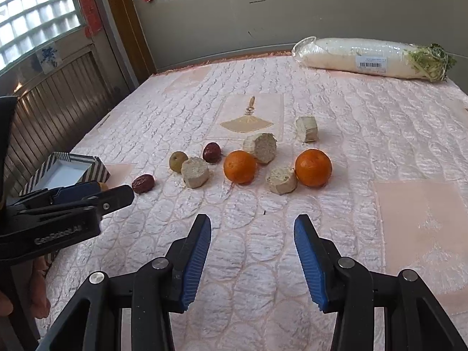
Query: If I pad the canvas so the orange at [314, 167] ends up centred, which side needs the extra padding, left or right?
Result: Right.
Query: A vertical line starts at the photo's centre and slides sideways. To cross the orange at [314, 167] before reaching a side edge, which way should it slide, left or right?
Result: Right.
